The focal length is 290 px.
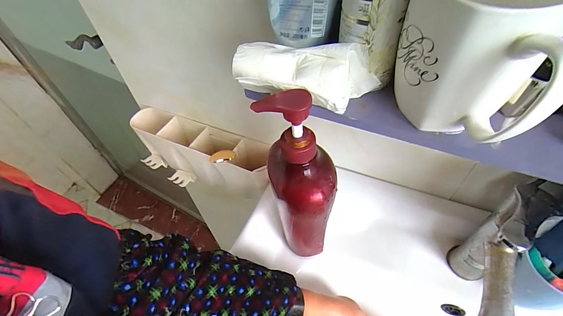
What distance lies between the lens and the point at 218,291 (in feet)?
0.993

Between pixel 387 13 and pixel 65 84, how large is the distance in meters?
1.286

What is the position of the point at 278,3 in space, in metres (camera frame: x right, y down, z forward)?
(-0.002, -0.135, 0.254)

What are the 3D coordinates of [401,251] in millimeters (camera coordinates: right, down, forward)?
(180, 140, 438)

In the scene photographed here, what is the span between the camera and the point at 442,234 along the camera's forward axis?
41.9 centimetres

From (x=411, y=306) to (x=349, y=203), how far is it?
0.601ft

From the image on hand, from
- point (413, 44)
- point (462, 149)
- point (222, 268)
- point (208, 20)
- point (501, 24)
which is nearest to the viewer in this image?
point (501, 24)

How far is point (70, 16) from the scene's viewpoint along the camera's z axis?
538mm

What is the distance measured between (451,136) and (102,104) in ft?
4.099

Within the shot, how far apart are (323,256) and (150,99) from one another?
444mm

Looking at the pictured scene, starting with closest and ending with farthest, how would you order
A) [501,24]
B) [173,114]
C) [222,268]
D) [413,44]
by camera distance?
[501,24] → [413,44] → [222,268] → [173,114]

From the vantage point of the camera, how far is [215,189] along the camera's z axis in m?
0.761

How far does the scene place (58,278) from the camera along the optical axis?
0.166 meters

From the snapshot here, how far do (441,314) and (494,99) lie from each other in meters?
0.368

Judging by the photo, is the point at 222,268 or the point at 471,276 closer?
the point at 222,268

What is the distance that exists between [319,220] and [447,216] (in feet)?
0.688

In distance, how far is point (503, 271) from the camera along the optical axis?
0.968 ft

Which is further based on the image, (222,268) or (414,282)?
(414,282)

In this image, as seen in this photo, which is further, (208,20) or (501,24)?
(208,20)

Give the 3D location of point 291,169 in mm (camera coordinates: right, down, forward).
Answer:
(10, 11, 289)

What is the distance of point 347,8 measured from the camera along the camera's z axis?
8.77 inches

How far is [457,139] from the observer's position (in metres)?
0.232

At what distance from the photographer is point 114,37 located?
473 mm
